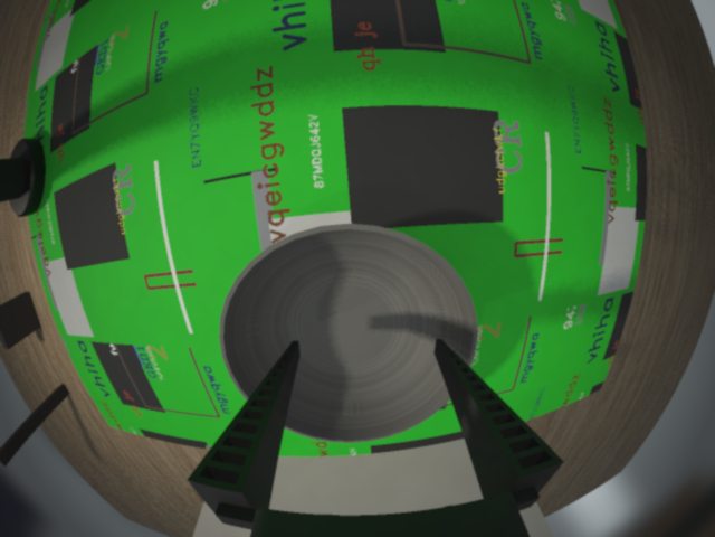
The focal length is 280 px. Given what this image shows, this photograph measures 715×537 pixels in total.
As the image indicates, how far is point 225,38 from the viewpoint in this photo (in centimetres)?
13.8

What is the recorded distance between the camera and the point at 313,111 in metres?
0.161

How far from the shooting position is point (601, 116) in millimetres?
161

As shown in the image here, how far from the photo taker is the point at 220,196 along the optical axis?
17.4cm

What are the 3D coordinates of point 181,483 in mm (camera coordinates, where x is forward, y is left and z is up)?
(1555, 1519, -1856)

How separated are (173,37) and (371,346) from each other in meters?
0.297

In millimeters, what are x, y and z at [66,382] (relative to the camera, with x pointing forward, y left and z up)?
(1229, 2359, -919)

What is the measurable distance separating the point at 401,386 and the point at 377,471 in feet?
1.645

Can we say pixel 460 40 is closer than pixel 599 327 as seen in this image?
Yes

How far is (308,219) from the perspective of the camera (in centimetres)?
18.2

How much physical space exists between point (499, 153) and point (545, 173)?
47 mm

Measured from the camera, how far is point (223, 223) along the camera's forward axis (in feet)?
0.590

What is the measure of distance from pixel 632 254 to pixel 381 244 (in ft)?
0.973

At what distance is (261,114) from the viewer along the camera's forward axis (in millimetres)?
159

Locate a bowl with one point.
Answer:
[349, 329]

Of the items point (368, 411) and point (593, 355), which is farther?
point (593, 355)

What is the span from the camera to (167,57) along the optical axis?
137 millimetres

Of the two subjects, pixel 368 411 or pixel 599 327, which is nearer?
pixel 368 411
